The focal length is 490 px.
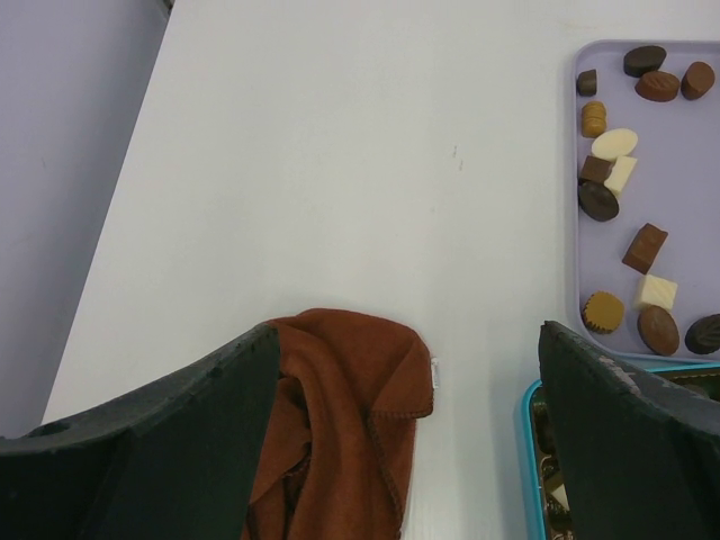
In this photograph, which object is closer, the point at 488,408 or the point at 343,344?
the point at 488,408

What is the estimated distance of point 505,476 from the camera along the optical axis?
329 mm

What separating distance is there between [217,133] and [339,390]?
0.30m

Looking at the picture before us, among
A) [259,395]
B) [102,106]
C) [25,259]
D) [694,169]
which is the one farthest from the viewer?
[102,106]

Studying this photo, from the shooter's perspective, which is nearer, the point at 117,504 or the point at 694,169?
the point at 117,504

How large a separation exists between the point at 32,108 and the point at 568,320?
1.607 feet

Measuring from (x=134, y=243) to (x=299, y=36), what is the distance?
0.27 meters

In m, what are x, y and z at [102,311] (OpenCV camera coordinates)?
(-0.221, 0.036, 0.447)

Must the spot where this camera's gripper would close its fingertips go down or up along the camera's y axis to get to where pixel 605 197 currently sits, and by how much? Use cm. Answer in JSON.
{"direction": "up", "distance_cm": 7.7}

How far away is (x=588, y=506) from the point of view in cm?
10.1

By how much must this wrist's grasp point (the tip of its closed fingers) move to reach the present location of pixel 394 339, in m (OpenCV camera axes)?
(0.012, 0.034, 0.222)

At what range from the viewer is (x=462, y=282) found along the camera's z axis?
0.39 m

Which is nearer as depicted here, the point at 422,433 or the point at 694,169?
the point at 422,433

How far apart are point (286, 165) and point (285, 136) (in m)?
0.03

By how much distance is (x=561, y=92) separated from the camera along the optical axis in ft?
1.43

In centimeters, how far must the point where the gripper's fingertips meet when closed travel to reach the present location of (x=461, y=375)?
22.9

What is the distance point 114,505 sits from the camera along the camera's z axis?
70 millimetres

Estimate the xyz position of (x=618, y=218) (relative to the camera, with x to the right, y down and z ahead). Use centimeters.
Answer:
(21.2, -4.2, 37.8)

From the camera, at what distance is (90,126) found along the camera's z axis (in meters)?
0.52

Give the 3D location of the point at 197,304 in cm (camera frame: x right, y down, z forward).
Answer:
(-13.6, 2.9, 42.9)

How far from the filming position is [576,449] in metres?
0.11

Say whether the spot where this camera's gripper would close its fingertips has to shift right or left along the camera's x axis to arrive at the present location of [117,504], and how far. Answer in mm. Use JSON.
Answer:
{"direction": "left", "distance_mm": 48}

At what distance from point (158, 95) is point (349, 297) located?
317 millimetres

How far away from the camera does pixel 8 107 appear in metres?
0.44

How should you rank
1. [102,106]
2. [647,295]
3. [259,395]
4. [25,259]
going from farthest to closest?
[102,106] → [25,259] → [647,295] → [259,395]

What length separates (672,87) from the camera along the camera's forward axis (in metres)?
0.40

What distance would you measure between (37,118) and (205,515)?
0.48 metres
